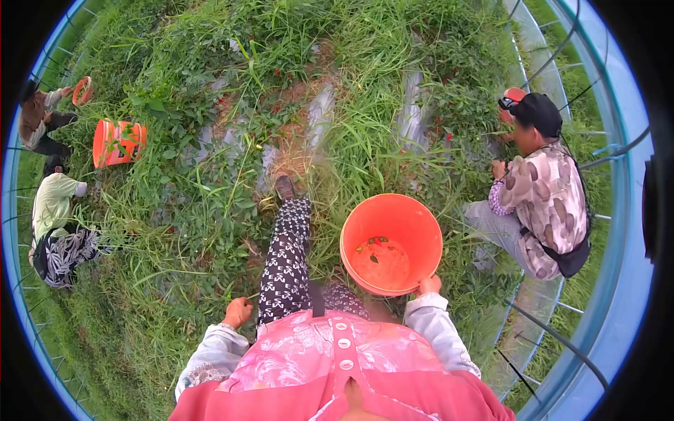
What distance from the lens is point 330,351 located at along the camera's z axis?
204 mm

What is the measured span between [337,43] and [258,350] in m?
1.35

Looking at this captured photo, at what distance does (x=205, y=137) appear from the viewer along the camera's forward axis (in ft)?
3.53

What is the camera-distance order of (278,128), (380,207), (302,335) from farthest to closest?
(278,128), (380,207), (302,335)

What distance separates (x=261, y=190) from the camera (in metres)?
0.98

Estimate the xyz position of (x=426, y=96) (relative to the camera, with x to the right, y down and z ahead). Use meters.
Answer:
(0.518, -0.610, 0.976)

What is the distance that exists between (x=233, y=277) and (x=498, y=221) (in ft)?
4.00

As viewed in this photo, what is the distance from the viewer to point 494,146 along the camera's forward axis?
1206 mm

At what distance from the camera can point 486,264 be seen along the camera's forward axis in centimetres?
121.4

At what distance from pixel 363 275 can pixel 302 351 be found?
723 mm

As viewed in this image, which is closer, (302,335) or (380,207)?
(302,335)

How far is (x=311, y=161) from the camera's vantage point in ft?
3.55

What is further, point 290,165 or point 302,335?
point 290,165

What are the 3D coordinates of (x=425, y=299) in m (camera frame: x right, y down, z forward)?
(0.224, 0.215, 0.443)

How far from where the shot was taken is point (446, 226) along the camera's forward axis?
2.955ft

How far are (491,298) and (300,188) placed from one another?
4.107 ft

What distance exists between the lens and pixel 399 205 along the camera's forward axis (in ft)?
2.31

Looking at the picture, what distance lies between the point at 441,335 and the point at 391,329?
224 mm

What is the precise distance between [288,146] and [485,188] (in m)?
1.03

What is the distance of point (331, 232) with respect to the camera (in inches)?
42.60

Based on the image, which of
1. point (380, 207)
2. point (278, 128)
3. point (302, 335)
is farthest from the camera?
point (278, 128)

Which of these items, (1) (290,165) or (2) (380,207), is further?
(1) (290,165)

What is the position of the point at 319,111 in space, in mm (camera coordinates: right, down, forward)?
(-66, -538, 1109)
